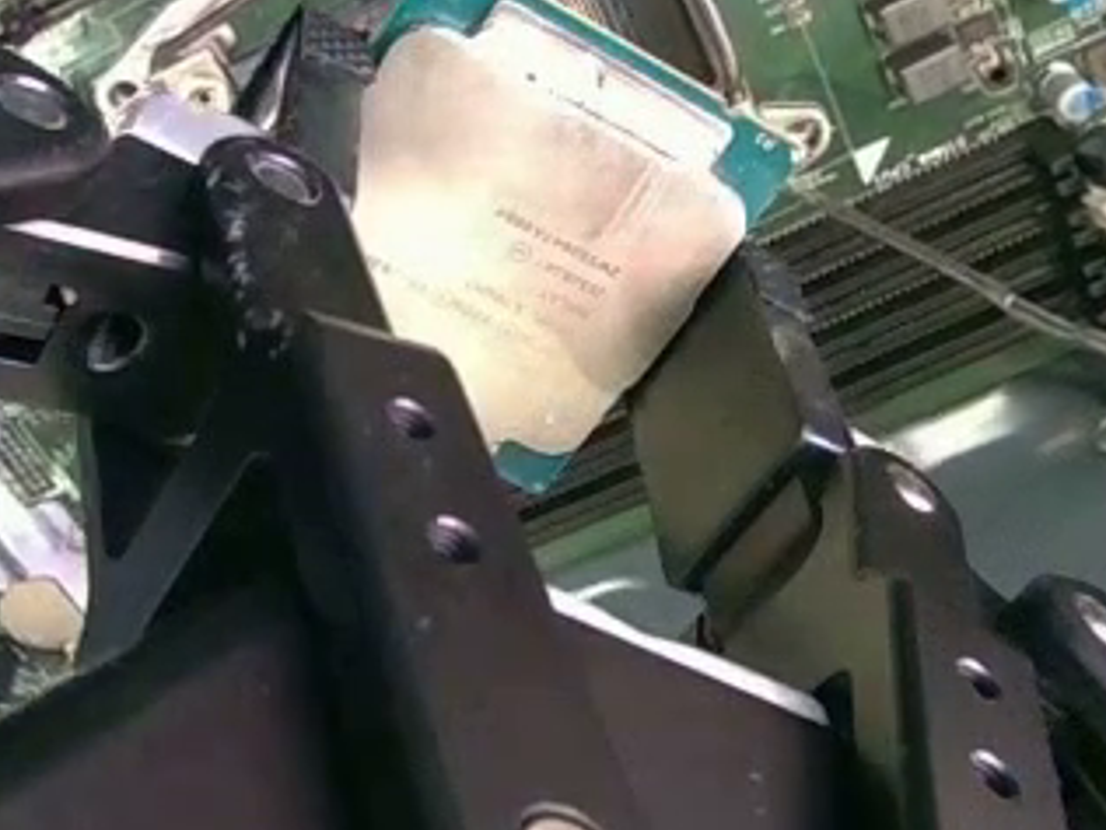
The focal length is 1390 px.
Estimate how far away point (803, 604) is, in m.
0.114
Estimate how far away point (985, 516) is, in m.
0.236
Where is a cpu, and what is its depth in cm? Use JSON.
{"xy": [551, 232], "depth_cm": 14.2}
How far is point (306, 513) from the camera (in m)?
0.082
